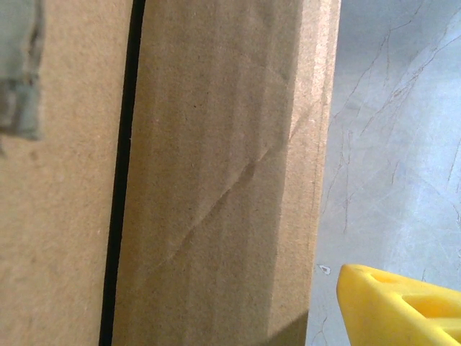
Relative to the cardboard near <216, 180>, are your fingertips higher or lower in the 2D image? lower
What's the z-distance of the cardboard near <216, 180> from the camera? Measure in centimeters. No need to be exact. 7 cm
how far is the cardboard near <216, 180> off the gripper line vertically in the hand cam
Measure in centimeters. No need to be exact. up by 4 cm
